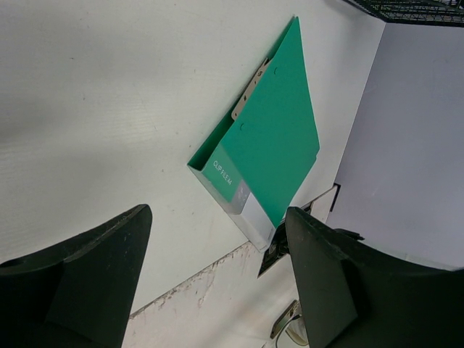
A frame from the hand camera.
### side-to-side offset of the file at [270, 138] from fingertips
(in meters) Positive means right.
0.062

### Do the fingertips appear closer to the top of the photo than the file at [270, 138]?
no

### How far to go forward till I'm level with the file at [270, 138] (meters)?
0.218

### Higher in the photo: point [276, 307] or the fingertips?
the fingertips

